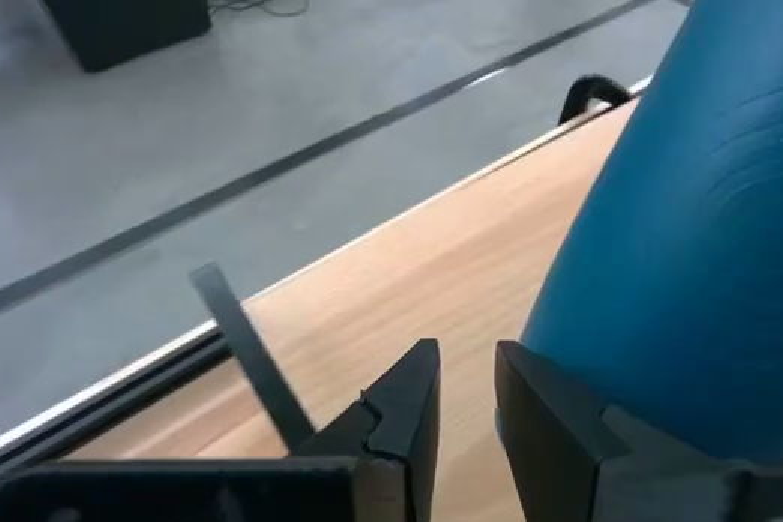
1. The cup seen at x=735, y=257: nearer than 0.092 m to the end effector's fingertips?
Yes.
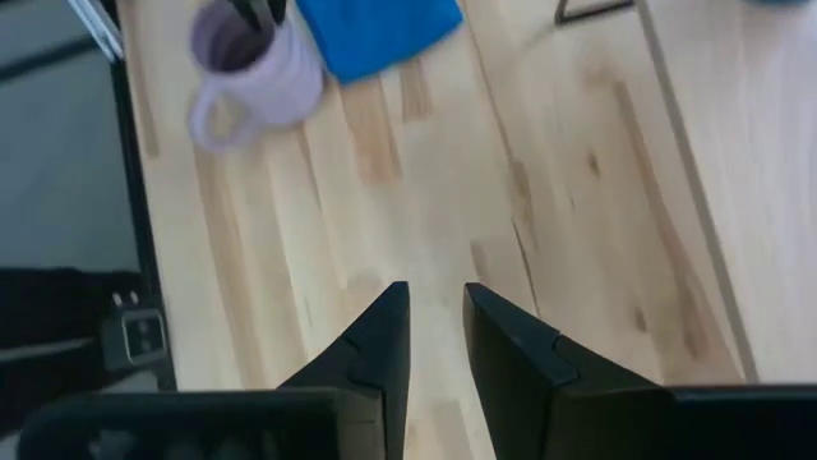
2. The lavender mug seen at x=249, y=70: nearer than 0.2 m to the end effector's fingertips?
No.
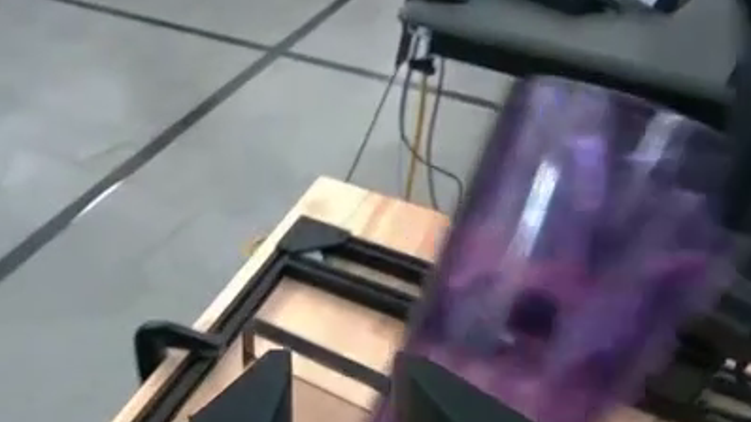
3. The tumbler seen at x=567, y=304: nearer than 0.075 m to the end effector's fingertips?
No.
